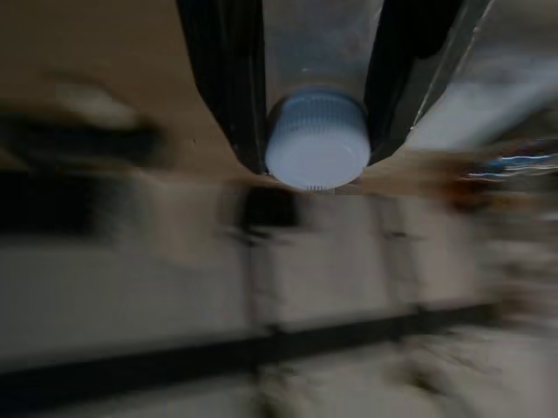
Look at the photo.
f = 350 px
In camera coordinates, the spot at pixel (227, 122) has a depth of 75 millimetres.
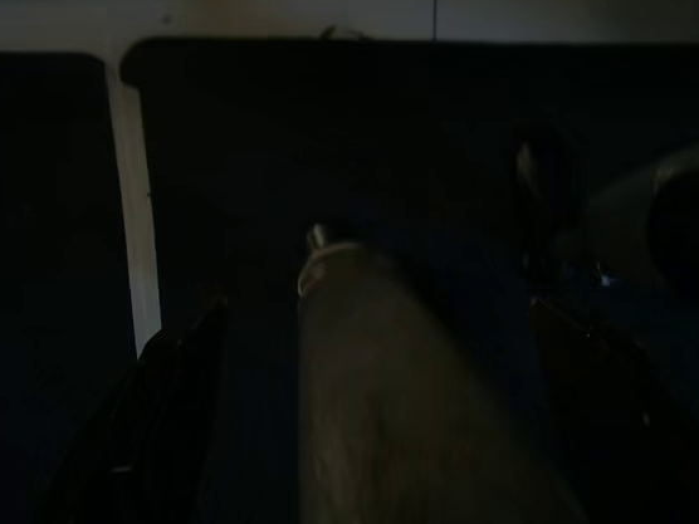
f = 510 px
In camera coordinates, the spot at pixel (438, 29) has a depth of 558 millimetres.
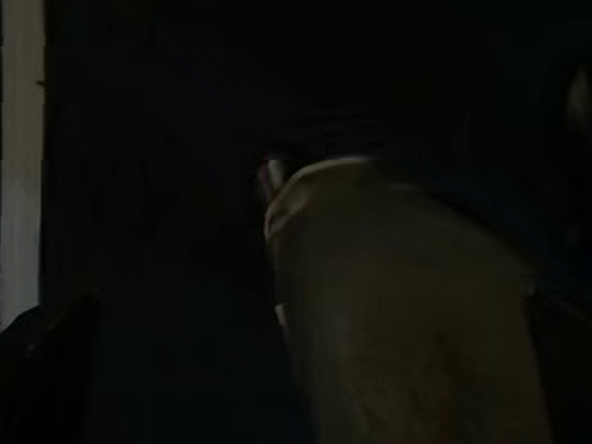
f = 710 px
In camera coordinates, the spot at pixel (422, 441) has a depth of 105 millimetres.
